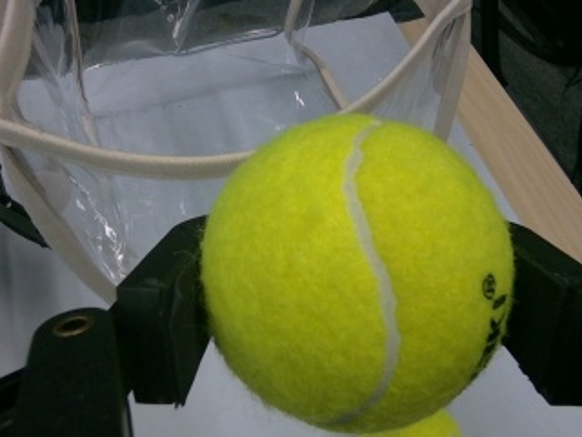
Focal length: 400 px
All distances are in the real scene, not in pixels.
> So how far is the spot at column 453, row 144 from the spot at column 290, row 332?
0.382 meters.
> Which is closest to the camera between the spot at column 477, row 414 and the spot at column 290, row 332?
The spot at column 290, row 332.
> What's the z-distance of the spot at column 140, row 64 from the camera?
0.414 meters.
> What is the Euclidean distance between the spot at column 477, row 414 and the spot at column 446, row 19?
0.273 meters.
